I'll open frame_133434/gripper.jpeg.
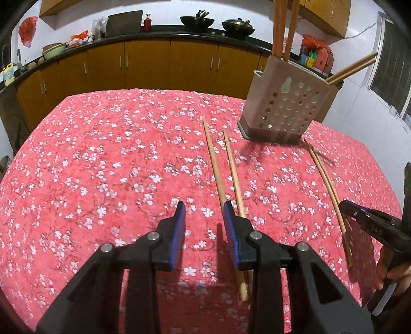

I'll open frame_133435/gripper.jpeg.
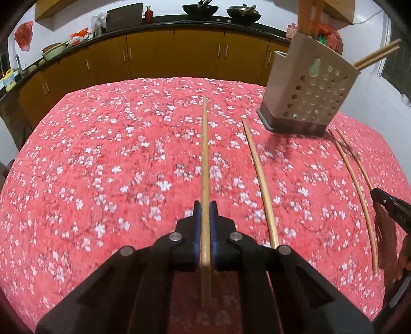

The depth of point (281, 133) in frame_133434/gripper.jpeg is twenty-five centimetres.
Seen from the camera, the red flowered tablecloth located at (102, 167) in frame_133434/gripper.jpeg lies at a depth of seventeen centimetres.
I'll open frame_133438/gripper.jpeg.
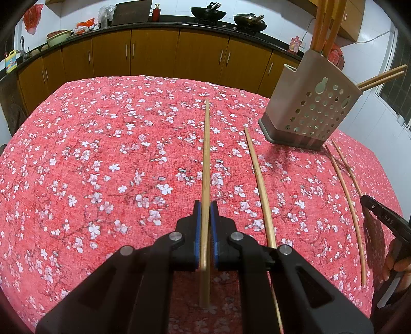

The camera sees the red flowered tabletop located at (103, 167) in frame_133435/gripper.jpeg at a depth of fifteen centimetres.
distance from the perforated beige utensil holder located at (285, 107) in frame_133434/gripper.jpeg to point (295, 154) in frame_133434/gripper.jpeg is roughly nine centimetres
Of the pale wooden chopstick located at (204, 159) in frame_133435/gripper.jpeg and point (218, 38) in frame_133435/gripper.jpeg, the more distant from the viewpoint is point (218, 38) in frame_133435/gripper.jpeg.
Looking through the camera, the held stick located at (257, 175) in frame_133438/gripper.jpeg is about sixteen centimetres away.
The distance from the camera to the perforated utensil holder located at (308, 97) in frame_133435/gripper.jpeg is sixteen centimetres.
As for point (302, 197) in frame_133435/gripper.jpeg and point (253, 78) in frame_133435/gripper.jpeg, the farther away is point (253, 78) in frame_133435/gripper.jpeg.
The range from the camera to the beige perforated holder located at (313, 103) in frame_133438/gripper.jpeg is sixteen centimetres.
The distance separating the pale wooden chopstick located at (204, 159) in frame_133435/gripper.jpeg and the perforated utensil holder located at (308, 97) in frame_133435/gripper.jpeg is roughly sixteen centimetres.
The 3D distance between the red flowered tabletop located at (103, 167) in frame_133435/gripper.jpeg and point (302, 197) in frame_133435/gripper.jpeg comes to twenty-two centimetres.
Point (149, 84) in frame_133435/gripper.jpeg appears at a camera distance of twenty-seven centimetres.
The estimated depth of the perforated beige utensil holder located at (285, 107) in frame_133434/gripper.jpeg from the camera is twenty-one centimetres.
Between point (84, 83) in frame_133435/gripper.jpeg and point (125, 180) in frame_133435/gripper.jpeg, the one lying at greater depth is point (84, 83) in frame_133435/gripper.jpeg.
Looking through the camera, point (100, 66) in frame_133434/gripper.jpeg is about ninety-three centimetres away.
